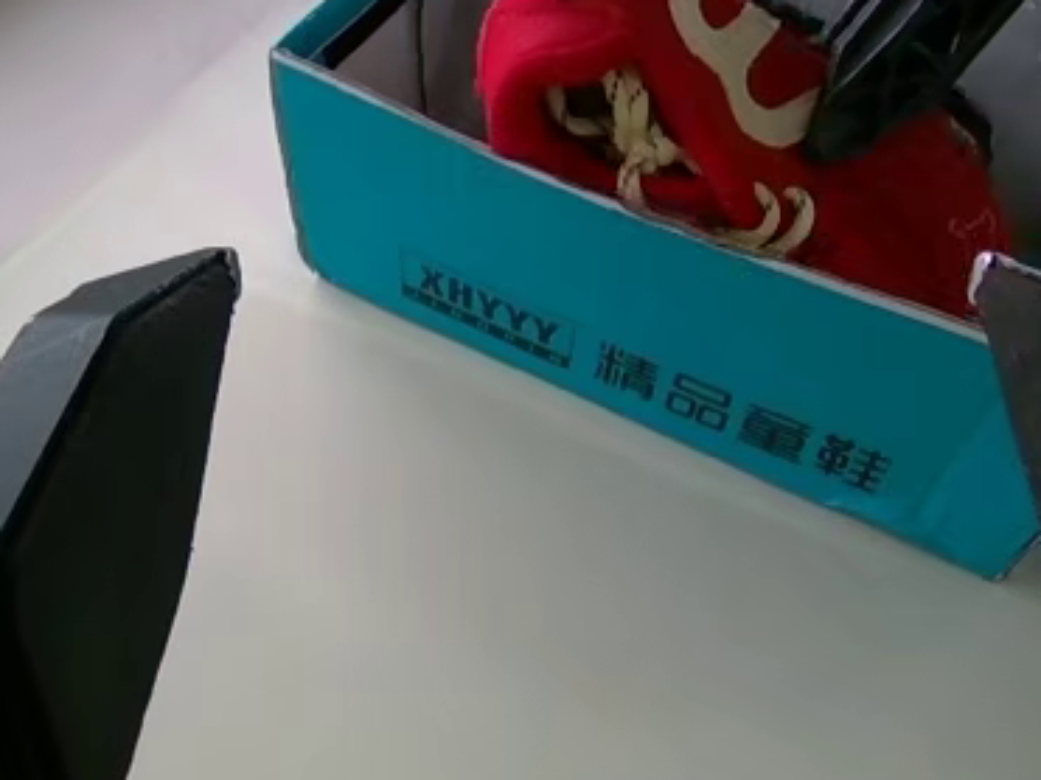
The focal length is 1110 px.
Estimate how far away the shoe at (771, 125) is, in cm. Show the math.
Real span ≈ 14.6 cm
Edges: (488, 11), (1003, 220)
Apparent span = √((1003 − 488)² + (220 − 11)²) = 556 px
Distance = focal length × real span ÷ apparent span = 1110 × 14.6 ÷ 556 = 29.1 cm
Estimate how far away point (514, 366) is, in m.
0.31
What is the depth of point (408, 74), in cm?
33.3
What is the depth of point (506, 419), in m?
0.30
